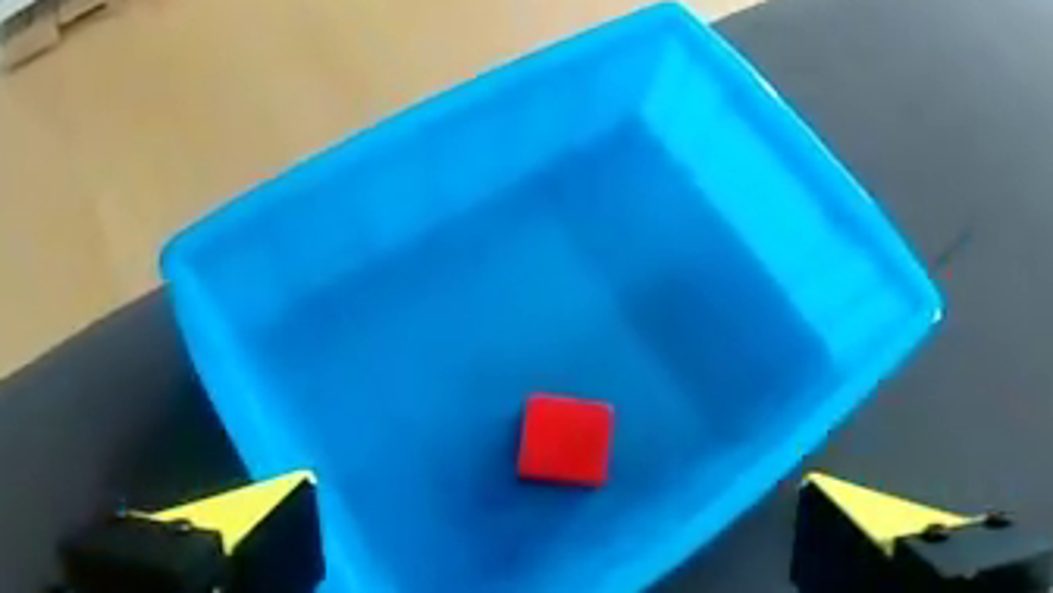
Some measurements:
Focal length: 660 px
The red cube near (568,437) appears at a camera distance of 21.7 centimeters.
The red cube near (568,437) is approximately 3.2 centimeters in width.
